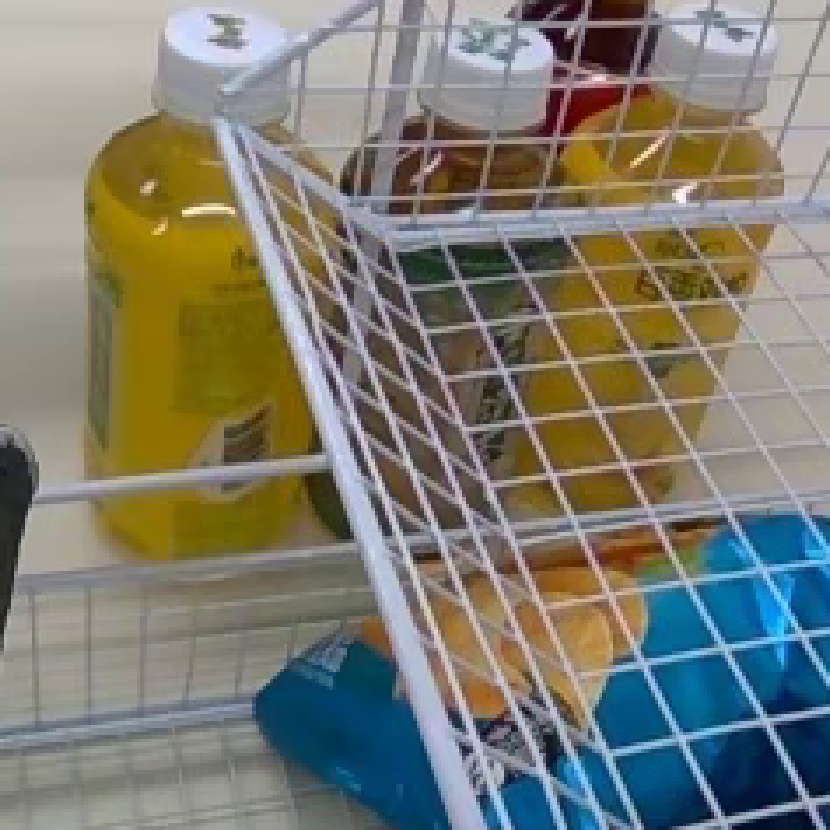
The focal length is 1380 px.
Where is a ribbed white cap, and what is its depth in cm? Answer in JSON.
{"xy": [716, 54], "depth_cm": 32.7}
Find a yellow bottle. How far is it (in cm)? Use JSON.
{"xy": [194, 379], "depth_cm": 32.3}
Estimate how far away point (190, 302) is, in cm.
31.0
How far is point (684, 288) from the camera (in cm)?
34.0
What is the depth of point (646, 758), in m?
0.235
